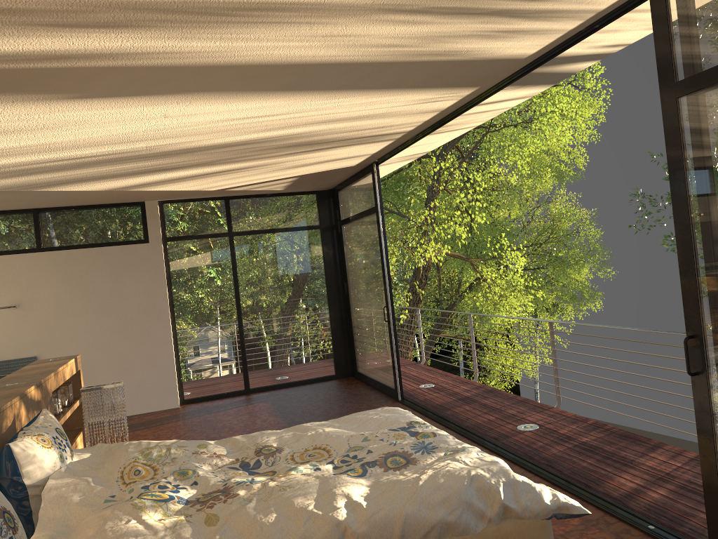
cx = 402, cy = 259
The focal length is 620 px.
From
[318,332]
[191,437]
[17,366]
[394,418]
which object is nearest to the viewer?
[394,418]

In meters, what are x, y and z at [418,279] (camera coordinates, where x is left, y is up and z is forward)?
(-0.30, -0.37, 11.88)

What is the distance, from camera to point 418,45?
2.60 meters

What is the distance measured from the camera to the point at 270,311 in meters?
7.88

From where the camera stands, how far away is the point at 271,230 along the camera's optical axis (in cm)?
792

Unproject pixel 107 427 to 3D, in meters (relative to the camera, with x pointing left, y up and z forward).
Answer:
(1.89, -1.07, 3.98)

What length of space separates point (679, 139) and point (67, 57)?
2.25 metres

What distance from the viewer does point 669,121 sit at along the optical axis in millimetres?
2604

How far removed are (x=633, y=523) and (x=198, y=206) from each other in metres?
6.17

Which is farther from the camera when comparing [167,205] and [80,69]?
[167,205]

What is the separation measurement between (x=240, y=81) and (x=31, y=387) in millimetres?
2150

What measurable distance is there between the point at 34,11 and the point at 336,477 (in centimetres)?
184

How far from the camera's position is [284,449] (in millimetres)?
2977

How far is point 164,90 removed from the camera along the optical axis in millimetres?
2340

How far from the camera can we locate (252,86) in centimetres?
258

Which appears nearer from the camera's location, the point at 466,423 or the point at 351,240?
the point at 466,423

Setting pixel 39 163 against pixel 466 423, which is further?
pixel 466 423

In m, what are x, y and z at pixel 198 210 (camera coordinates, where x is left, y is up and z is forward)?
(2.52, 0.62, 7.64)

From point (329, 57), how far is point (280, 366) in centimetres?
598

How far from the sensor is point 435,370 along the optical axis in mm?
7926

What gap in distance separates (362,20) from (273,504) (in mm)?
1735

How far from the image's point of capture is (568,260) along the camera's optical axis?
1740 cm

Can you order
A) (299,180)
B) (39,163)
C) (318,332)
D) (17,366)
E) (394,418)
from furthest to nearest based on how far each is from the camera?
1. (318,332)
2. (17,366)
3. (299,180)
4. (394,418)
5. (39,163)
